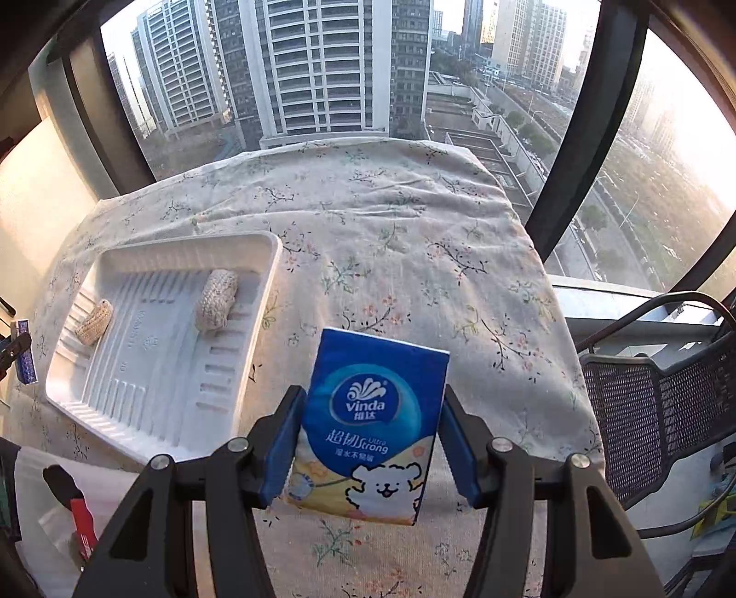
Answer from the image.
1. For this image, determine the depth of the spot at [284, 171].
0.316 meters.
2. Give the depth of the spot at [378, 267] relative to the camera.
0.233 meters.
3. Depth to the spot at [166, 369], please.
0.188 meters.
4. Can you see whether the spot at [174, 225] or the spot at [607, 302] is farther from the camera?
The spot at [607, 302].
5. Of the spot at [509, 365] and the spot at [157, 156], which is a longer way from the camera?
The spot at [157, 156].
